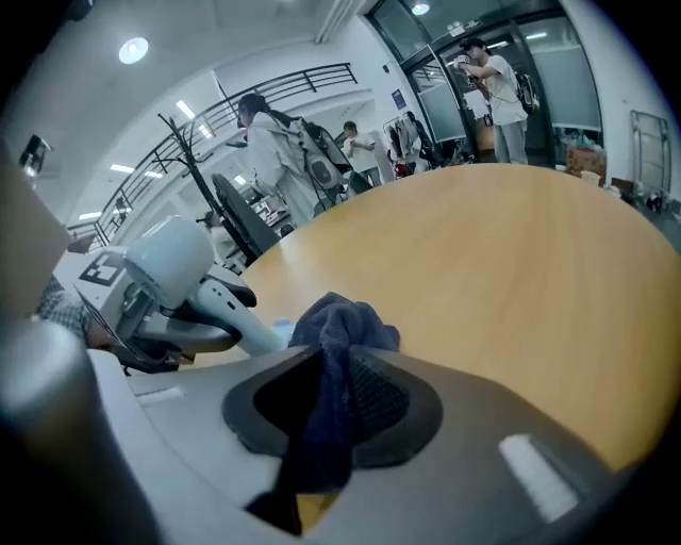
What depth does the camera see the spot at column 399, row 128 at in centimetres? 266.5 cm
How much distance separates the camera from the spot at column 298, row 277 in centimetres? 32.5 cm
How far from the camera would you say the spot at column 313, row 266 is in centimetres? 33.4 cm
Guess how far the spot at column 397, row 128 is from the lens. (Unit: centimetres) 271.9 cm
